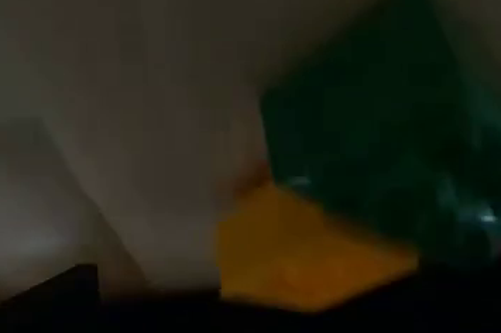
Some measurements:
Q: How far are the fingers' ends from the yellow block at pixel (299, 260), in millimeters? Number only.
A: 15
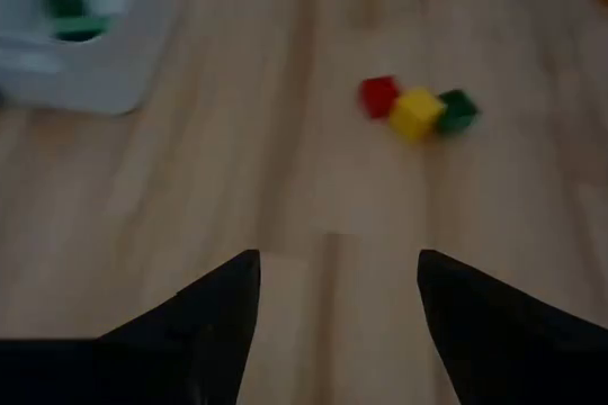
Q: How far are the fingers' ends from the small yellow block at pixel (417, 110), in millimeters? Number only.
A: 238
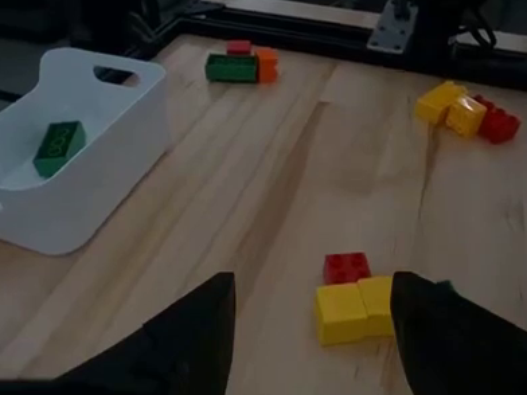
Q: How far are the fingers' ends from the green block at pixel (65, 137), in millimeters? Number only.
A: 402
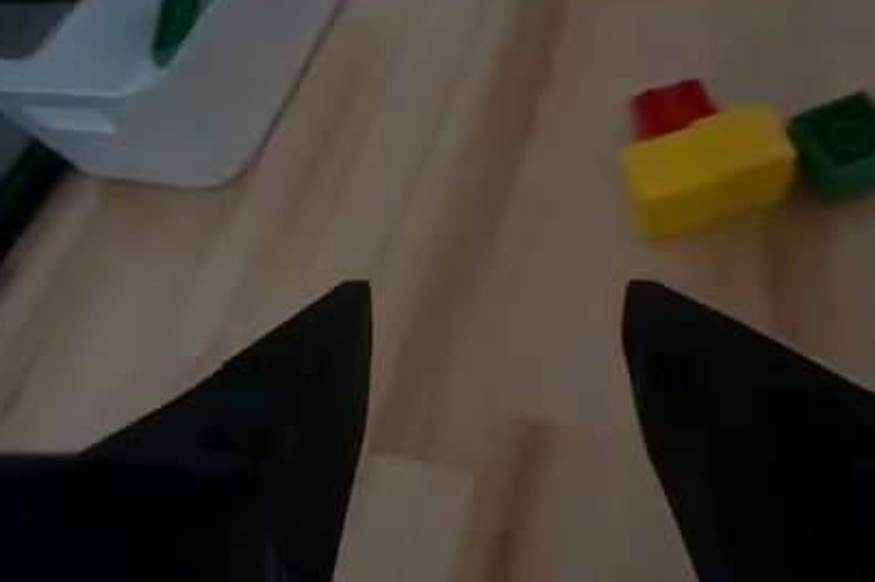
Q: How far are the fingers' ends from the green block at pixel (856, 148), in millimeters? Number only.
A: 222
